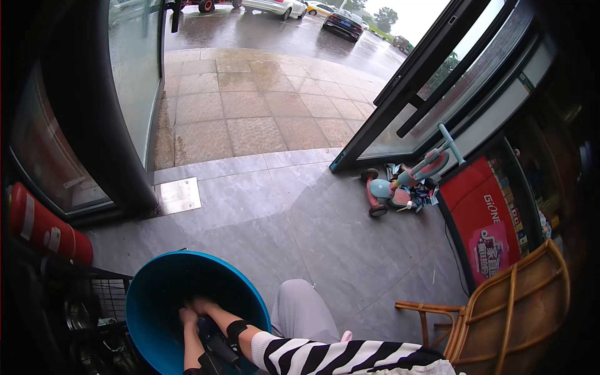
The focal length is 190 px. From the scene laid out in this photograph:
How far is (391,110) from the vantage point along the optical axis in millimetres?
683

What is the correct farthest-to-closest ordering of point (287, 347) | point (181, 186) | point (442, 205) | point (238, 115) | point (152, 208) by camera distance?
point (442, 205)
point (238, 115)
point (181, 186)
point (152, 208)
point (287, 347)

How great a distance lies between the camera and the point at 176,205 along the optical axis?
666 millimetres

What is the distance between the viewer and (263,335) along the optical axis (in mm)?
235

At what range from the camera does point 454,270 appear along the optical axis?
1087mm

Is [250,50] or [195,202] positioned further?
[250,50]

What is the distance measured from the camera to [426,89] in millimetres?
641

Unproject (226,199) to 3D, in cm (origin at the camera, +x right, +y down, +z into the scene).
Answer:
(-30.9, 3.8, 76.5)

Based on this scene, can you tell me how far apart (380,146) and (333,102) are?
589 millimetres

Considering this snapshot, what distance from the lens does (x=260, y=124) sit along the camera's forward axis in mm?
1078

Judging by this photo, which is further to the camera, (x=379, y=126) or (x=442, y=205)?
(x=442, y=205)

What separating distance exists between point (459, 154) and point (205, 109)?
1362 mm

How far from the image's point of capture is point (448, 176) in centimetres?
144.1

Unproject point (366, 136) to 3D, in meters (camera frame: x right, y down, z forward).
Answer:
(0.307, -0.250, 0.824)

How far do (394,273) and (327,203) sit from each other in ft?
1.80

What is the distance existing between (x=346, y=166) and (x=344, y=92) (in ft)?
3.65

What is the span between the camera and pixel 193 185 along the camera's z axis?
738 millimetres

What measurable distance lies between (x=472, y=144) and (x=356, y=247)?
1.51 m

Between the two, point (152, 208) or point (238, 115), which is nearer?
point (152, 208)

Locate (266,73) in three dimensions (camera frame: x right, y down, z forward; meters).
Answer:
(-0.294, -1.031, 1.442)

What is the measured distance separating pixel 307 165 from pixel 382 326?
93.9cm

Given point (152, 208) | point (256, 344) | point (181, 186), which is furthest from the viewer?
point (181, 186)

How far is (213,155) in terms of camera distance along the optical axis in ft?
2.84
